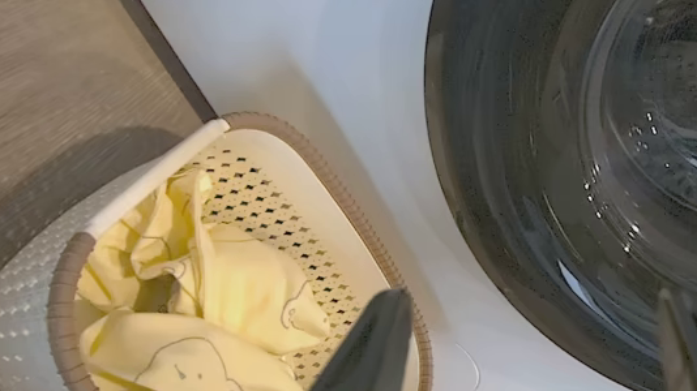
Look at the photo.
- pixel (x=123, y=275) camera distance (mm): 494
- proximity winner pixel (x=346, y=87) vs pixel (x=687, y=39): pixel (x=687, y=39)
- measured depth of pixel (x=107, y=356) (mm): 421
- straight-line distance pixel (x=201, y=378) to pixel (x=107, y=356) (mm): 53
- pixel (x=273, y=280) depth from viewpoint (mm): 497
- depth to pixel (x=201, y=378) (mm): 428
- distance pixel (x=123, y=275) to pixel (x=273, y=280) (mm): 96
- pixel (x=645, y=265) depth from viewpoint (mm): 456
